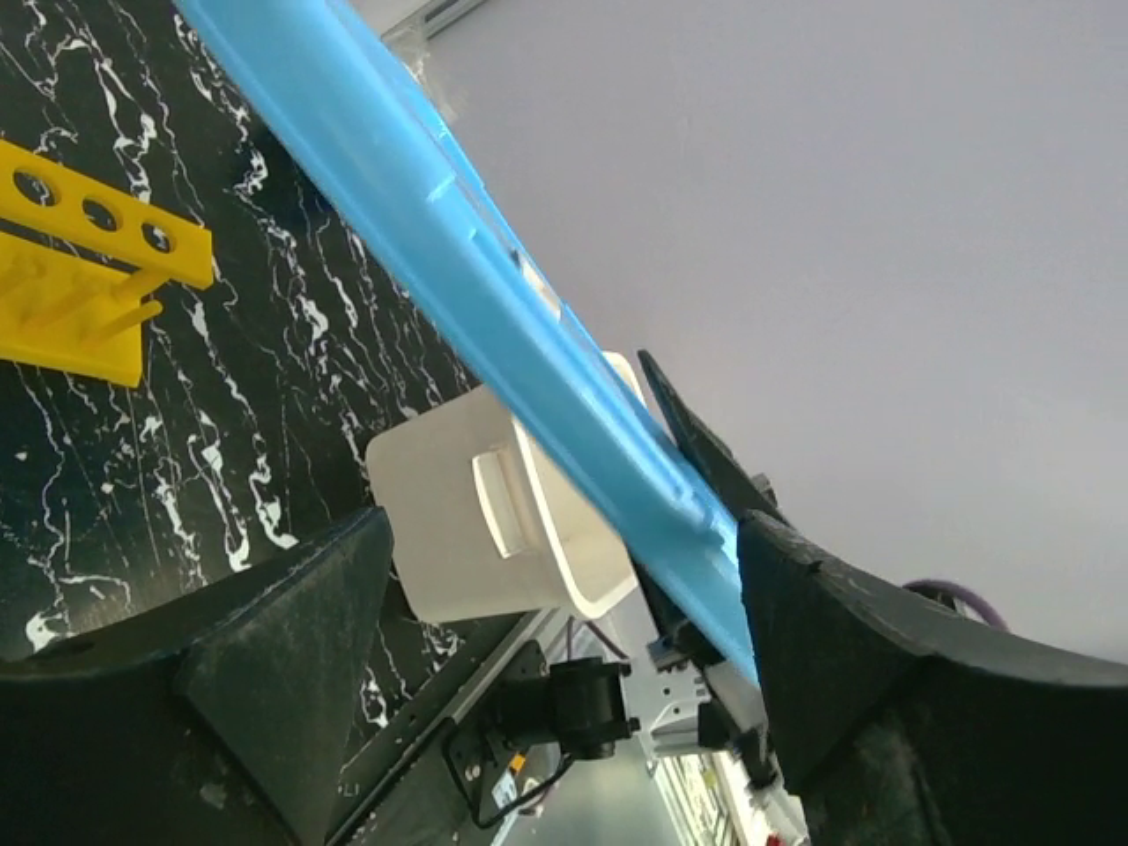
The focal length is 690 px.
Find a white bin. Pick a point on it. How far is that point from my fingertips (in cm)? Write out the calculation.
Where the fingertips would meet: at (557, 518), depth ~ 14.9 cm
White bin: at (496, 533), depth ~ 53.6 cm
Ahead = object depth - fingertip depth = 53.6 - 14.9 = 38.7 cm
Right of the fingertips ~ -5.3 cm
Down from the fingertips ~ 6.1 cm
Total distance = sqrt(ahead**2 + right**2 + down**2) = sqrt(38.7**2 + (-5.3)**2 + 6.1**2) = 39.5 cm
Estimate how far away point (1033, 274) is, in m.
0.713
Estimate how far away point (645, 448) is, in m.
0.150
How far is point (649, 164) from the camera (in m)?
0.825
